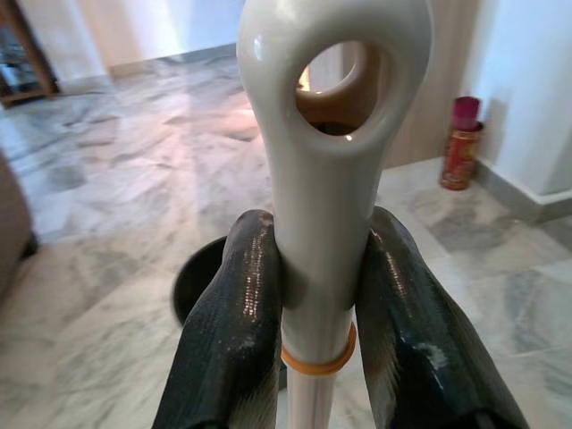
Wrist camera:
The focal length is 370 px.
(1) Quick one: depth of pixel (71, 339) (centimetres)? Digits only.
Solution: 94.5
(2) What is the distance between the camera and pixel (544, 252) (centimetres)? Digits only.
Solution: 101.3
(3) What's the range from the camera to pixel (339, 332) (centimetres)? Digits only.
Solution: 9.8
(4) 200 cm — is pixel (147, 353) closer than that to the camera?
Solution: yep
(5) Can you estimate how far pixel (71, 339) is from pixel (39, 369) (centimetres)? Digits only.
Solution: 9.0
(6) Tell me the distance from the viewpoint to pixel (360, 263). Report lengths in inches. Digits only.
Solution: 3.2
